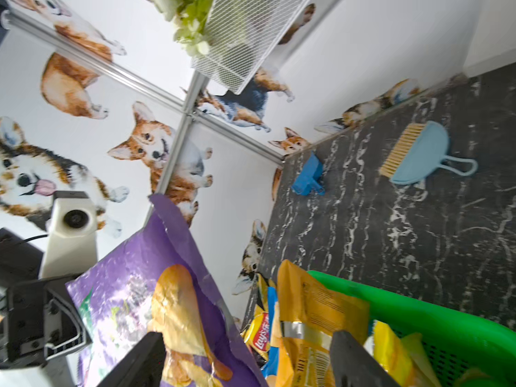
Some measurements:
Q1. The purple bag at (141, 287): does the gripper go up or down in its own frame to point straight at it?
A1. down

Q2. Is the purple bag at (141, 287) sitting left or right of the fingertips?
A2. left

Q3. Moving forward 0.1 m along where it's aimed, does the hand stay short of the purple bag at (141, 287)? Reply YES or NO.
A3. NO

